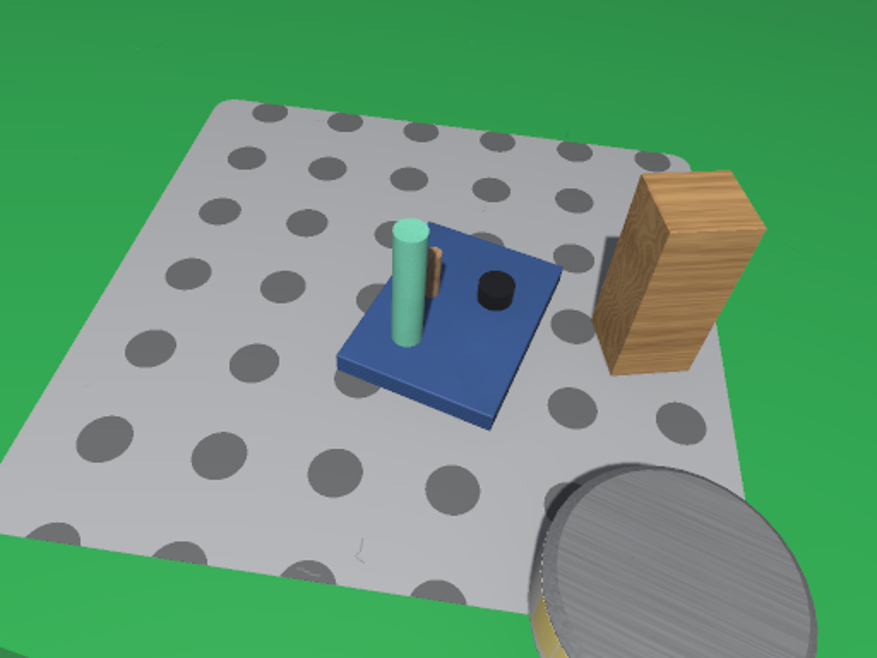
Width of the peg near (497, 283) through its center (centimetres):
1.7
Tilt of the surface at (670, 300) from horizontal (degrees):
90
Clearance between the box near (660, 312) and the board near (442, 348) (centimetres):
2.1
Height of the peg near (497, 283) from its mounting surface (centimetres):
0.9
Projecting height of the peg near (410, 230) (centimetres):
6.0
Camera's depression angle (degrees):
50
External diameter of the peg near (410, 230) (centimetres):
1.3
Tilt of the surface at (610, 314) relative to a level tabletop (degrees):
90
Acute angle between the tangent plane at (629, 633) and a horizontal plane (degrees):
0
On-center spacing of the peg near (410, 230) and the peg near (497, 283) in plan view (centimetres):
4.6
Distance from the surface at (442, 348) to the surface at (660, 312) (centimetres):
9.0
